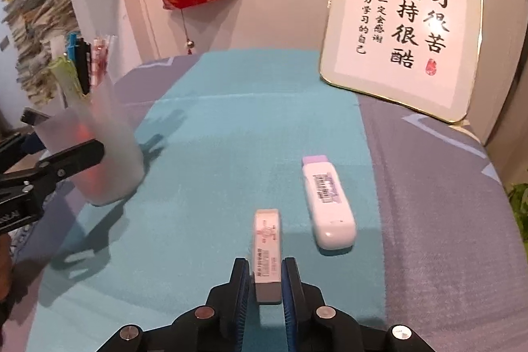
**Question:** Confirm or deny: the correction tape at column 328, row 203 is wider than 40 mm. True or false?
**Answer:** False

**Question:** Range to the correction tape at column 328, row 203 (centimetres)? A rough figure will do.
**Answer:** It's 15 cm away.

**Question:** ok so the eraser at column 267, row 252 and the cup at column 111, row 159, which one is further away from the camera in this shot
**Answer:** I think the cup.

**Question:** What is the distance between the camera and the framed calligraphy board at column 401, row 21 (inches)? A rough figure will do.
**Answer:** 8 in, roughly.

